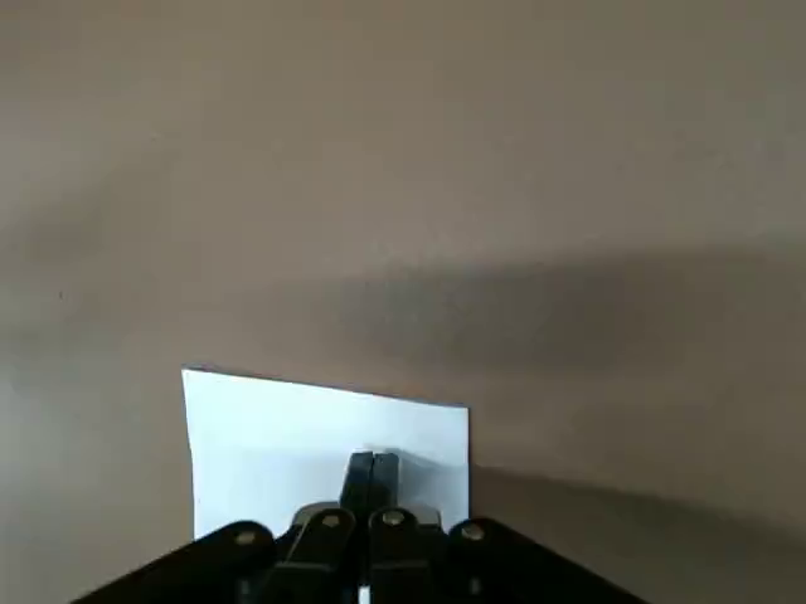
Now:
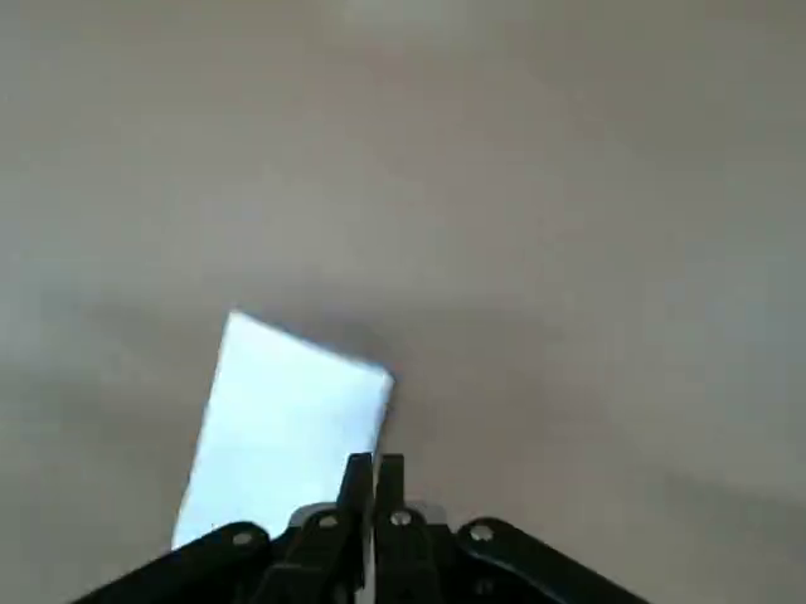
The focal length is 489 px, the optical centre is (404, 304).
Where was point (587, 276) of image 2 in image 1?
out of view
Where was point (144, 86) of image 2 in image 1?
[36, 112]
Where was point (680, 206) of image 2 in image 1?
out of view
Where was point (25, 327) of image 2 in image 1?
[18, 491]
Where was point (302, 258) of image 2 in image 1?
[281, 275]
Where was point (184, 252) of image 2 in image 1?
[129, 331]
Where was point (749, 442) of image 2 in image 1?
out of view
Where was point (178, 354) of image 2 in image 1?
[161, 500]
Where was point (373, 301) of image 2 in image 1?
[432, 315]
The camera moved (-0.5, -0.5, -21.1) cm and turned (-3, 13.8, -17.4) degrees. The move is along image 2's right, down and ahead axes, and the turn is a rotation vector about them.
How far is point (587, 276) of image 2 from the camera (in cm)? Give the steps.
Match in image 1: out of view, so can't triangulate
Depth ≈ 31.1 cm
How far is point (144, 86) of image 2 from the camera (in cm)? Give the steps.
Match in image 1: (36, 112)
Lens distortion: small
With the camera's turn undone = (36, 112) rotated by (3, -13.8, 17.4) degrees = (-100, -121)
Parallax in x = -100 − 144 = -244 px
Pixels from centre = -100 − 404 = -504 px
Depth = (focal length × move right − pixels from centre × move ahead) ÷ parallax = (489 × (-0.5) − (-504) × (-21.1)) ÷ (-244) = (-244.5 − 10634.4) ÷ (-244) = -10878.9 ÷ (-244) = 44.6 cm
